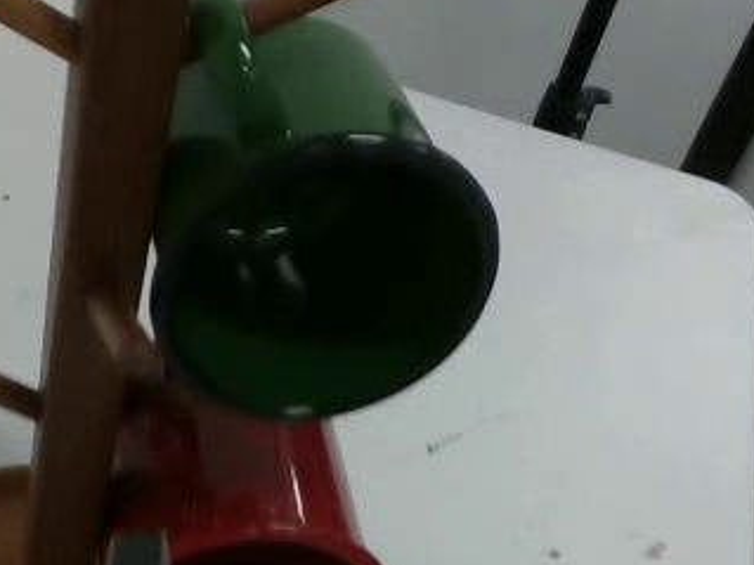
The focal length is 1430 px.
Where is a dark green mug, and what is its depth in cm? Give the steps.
Location: (327, 247)
Edges: (296, 414), (360, 39)
Size in pixels = √((360 − 296)² + (414 − 39)²) = 380 px
Physical size ≈ 10.1 cm
Depth = focal length × physical size ÷ size in pixels = 1430 × 10.1 ÷ 380 = 38.0 cm
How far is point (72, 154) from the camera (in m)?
0.356
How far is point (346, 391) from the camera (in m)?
0.387
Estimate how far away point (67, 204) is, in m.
0.368
